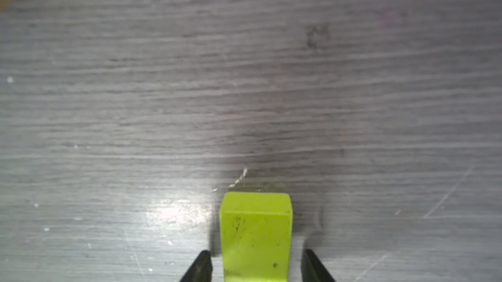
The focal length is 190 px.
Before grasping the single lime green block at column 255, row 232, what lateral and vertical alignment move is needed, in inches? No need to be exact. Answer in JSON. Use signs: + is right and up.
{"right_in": 0, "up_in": 1}
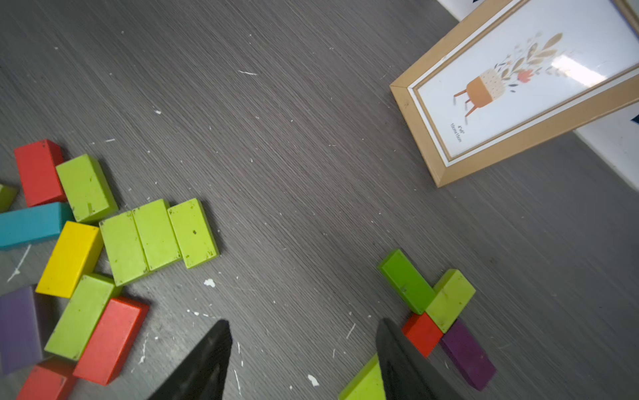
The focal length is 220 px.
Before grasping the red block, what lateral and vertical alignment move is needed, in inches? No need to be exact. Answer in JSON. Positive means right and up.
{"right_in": 4, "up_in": -5}
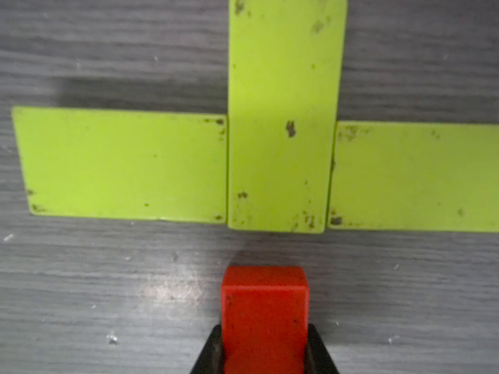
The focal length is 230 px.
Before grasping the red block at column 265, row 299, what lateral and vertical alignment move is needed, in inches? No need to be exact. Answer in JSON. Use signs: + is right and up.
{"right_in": 0, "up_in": 1}
